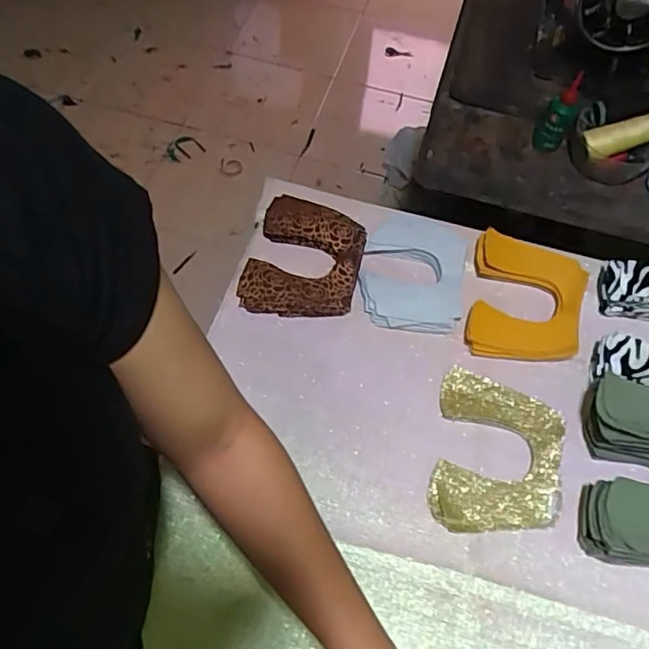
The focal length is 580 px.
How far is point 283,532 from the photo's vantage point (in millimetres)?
397

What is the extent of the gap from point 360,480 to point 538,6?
2.903 ft

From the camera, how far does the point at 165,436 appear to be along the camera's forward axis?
35.4cm

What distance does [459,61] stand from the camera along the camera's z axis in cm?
110.3

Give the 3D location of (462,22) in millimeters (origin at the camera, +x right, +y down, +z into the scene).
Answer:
(262, -571, 1098)

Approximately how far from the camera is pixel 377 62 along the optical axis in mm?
2281

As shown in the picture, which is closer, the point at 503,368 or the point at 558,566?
the point at 558,566

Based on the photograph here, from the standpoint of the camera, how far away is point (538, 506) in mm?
584

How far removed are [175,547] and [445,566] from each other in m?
0.261

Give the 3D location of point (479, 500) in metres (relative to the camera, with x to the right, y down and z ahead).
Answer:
(0.156, 0.178, 0.585)

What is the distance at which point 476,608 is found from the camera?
1.788ft

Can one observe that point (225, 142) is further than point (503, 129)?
Yes

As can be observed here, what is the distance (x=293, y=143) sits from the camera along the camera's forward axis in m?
1.919

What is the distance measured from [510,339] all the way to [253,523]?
0.407m

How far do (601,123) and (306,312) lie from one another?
52.4 cm

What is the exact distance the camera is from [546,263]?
0.726 m

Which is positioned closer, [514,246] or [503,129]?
[514,246]

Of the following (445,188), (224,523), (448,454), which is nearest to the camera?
(224,523)

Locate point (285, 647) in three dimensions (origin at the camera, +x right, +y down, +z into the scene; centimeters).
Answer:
(-3.5, 28.9, 51.9)

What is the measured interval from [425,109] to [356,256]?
60.67 inches

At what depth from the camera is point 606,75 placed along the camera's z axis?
0.874 metres

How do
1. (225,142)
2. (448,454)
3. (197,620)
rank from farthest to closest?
(225,142)
(448,454)
(197,620)

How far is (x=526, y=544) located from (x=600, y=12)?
0.725m
